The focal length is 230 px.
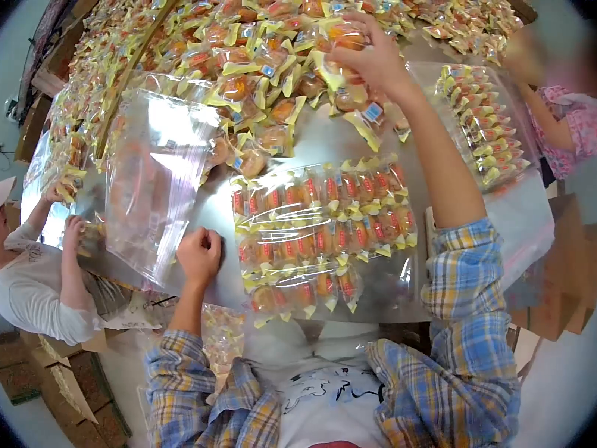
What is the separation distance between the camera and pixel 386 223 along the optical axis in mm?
401

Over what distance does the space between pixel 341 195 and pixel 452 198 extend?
209 millimetres

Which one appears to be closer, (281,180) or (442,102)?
(281,180)

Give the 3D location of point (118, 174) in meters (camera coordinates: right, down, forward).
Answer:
(-0.401, -0.109, 0.387)

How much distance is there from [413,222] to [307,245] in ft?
0.68

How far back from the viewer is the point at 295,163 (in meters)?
0.50

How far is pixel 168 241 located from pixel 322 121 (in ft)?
1.44

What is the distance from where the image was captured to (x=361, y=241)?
0.40m

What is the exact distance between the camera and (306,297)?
1.319 ft

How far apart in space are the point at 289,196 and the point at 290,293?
0.589 ft

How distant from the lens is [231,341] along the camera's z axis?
1107mm

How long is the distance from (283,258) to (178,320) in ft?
0.75

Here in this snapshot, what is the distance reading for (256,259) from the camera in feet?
1.36

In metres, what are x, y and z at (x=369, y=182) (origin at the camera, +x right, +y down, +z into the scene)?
(0.133, -0.078, 0.412)

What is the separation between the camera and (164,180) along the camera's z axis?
1.338 feet

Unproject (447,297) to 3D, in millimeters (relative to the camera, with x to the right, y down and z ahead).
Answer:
(181, 89, 226)

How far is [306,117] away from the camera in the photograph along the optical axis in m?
0.49

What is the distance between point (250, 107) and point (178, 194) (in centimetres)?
23.7

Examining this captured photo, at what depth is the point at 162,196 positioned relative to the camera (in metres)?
0.43
